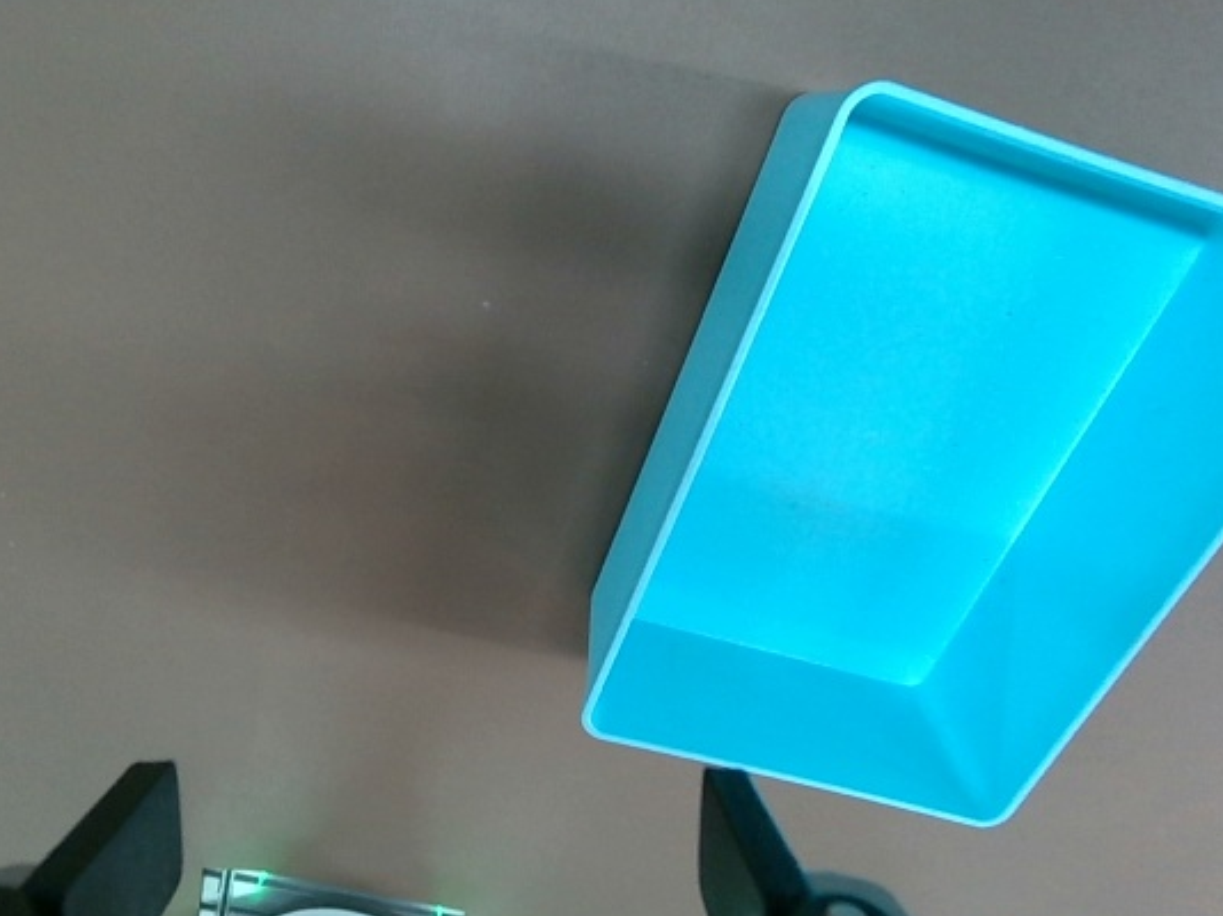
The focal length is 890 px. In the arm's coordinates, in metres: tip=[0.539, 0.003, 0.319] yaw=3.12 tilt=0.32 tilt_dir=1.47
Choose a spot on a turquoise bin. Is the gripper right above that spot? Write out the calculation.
Turquoise bin: at (937, 482)
Going straight down, the gripper lands at: (494, 319)
Gap right in the picture ≈ 0.245 m
Gap up in the picture ≈ -0.093 m
Picture right, in the arm's axes = (cos(yaw), sin(yaw)) = (cos(3.12), sin(3.12)) = (-1.000, 0.022)
Picture up, in the arm's axes = (-sin(yaw), cos(yaw)) = (-0.022, -1.000)
Move = gap right × picture right + gap up × picture up = 0.245 × (-1.000, 0.022) + (-0.093) × (-0.022, -1.000) = (-0.243, 0.098) m
Goal = tip + move = (0.539, 0.003) + (-0.243, 0.098) = (0.296, 0.101) m
Length of the move = √((-0.243)² + 0.098²) = 0.262 m
Lined up (within 0.02 m)? 0.262 ≥ 0.02, so no
